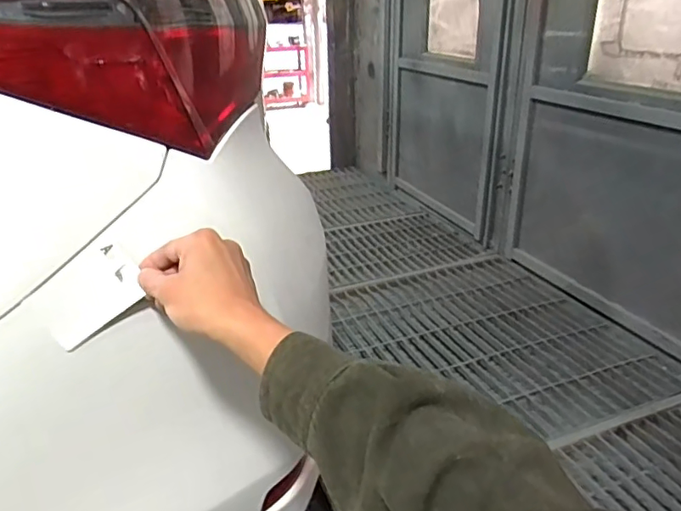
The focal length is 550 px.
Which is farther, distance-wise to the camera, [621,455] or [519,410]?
[519,410]

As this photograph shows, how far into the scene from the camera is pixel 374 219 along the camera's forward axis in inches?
101.36

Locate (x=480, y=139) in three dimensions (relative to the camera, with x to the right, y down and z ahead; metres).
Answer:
(0.544, -0.452, 2.155)

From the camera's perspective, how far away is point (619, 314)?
1.691m

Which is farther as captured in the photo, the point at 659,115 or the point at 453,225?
the point at 453,225

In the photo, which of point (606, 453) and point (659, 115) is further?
point (659, 115)

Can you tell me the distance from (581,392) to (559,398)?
2.66 inches

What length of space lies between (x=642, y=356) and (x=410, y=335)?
2.186 feet

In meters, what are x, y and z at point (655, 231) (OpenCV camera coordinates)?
(0.862, -0.066, 1.511)

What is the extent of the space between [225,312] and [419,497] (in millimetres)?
184

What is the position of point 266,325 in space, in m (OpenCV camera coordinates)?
(-0.053, 0.050, 0.396)

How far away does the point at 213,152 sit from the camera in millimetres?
537

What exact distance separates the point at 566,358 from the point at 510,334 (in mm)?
185

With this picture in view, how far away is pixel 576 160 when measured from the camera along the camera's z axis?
1.740m

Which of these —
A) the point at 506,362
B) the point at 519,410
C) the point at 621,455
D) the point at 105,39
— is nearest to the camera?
the point at 105,39

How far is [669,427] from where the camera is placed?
1337mm

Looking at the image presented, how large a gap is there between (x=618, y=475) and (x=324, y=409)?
3.711 feet

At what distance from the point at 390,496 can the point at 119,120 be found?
1.170 ft

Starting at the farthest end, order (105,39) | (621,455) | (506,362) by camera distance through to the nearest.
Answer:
(506,362) → (621,455) → (105,39)

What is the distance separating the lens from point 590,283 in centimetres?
184.2

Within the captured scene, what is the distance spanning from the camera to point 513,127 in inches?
77.42

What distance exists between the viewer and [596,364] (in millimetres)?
1571

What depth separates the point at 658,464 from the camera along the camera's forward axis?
1237mm
